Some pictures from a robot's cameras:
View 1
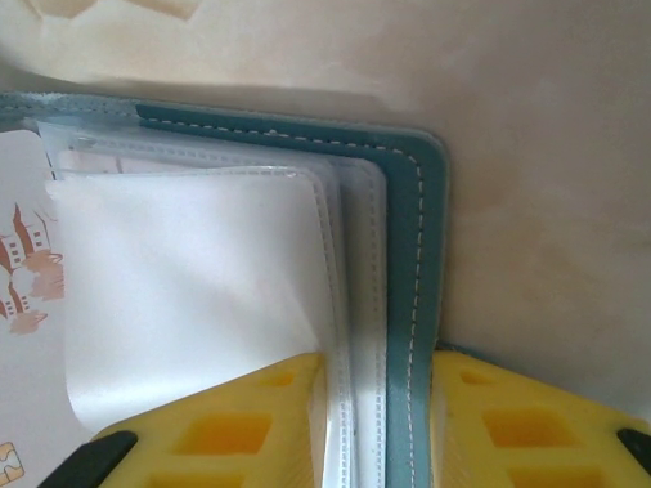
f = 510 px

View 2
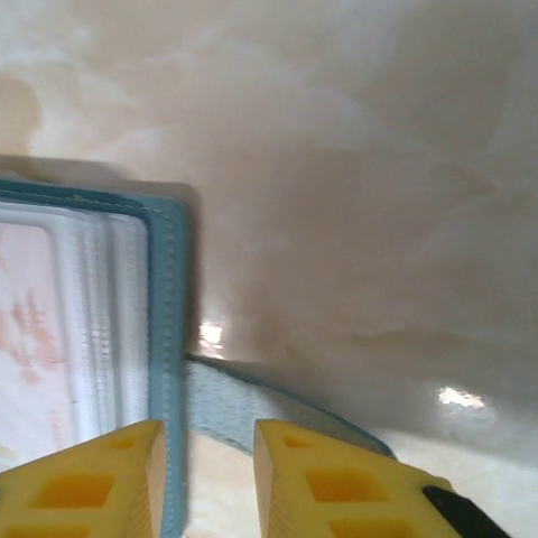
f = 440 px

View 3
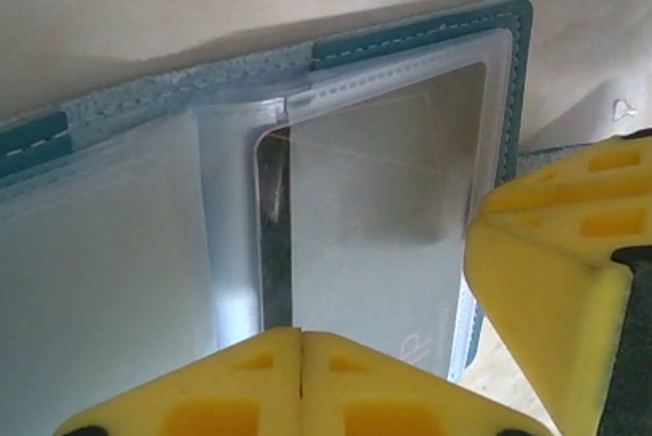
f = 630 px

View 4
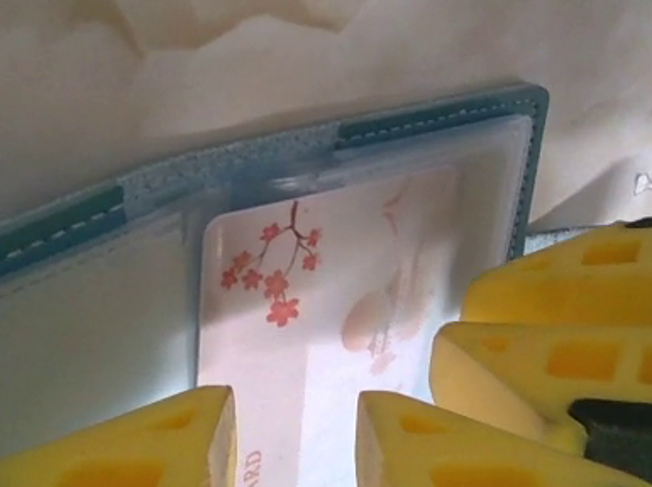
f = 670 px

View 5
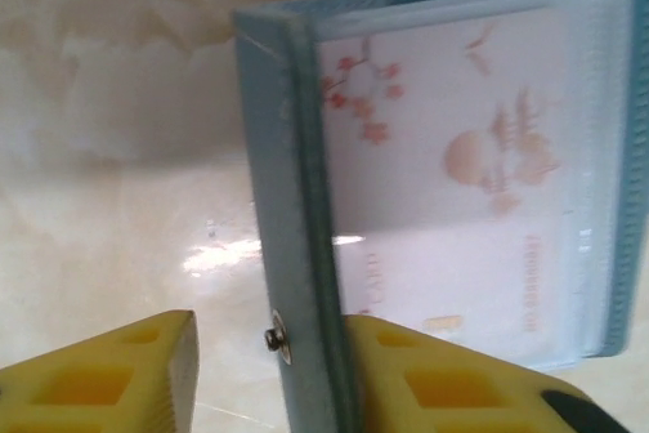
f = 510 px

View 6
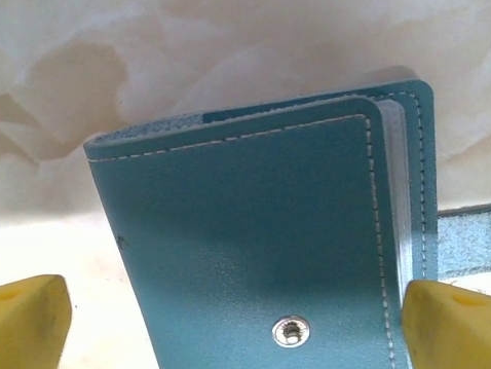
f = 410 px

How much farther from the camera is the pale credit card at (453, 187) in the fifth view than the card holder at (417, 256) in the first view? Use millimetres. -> 31 mm
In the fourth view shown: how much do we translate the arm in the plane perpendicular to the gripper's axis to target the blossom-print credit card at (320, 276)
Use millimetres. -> right 4 mm; up 3 mm
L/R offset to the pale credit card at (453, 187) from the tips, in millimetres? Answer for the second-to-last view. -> right 41 mm
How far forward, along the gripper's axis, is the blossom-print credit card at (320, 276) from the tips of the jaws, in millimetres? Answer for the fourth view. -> about 32 mm
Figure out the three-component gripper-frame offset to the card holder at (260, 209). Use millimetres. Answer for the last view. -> right 5 mm; up 25 mm; back 0 mm
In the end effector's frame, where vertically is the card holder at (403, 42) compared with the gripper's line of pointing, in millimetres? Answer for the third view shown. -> up 36 mm
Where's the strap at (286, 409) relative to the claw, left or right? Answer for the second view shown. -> right
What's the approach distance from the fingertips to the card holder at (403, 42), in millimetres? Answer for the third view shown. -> about 42 mm
